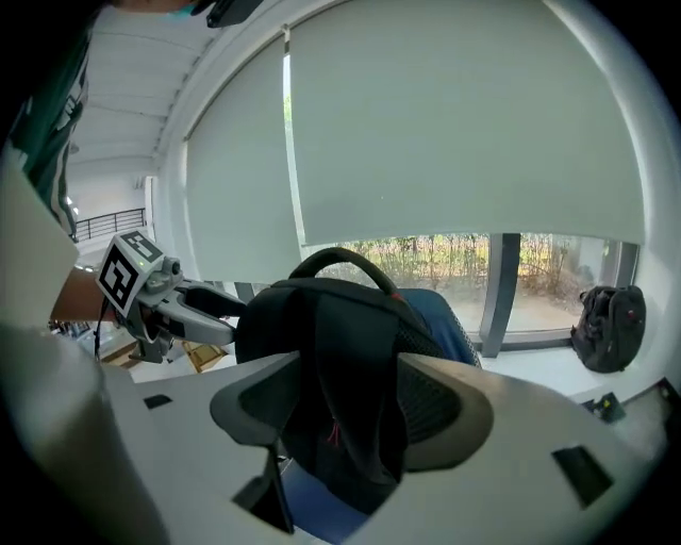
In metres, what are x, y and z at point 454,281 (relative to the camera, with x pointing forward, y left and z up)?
(0.730, -0.564, -0.036)

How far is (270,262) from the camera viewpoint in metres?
0.951

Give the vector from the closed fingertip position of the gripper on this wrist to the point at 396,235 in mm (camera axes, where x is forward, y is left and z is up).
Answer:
(496, -211, 203)

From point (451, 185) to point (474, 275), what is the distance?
0.460m

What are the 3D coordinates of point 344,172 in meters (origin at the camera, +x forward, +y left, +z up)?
(0.629, -0.002, 0.435)

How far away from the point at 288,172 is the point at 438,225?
0.756m

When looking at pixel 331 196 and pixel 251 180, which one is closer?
pixel 331 196

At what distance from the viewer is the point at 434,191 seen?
0.505 m

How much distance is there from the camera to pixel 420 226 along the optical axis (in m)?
0.558

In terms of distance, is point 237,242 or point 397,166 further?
point 237,242

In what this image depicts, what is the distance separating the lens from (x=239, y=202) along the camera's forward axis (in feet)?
3.209

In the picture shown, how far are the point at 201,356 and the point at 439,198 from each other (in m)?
2.237

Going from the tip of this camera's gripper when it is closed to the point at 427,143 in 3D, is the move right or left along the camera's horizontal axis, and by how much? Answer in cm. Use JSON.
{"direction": "right", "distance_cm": 31.7}

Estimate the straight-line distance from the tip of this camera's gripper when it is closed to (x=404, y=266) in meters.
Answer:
0.794

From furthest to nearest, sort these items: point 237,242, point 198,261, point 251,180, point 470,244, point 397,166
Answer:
point 198,261
point 237,242
point 251,180
point 470,244
point 397,166

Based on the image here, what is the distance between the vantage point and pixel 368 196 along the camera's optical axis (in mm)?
612

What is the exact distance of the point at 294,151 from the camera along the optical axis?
2.296 feet

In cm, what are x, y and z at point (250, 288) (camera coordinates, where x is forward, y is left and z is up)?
(142.3, 88.8, -13.9)

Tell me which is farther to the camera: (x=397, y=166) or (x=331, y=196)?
(x=331, y=196)

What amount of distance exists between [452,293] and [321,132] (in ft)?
3.355

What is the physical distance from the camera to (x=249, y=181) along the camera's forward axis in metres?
0.891

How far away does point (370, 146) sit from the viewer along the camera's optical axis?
1.813 feet

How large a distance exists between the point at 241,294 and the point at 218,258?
0.413 metres

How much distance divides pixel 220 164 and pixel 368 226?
139.6 cm

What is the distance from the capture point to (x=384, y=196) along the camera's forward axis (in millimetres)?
586

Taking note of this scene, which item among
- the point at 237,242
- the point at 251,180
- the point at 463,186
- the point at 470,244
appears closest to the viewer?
the point at 463,186
